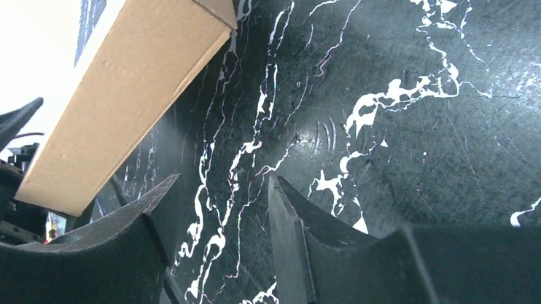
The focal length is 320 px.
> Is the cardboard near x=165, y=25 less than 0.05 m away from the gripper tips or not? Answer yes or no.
No
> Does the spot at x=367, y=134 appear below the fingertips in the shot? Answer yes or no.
No
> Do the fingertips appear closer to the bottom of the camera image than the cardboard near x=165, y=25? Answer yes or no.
Yes
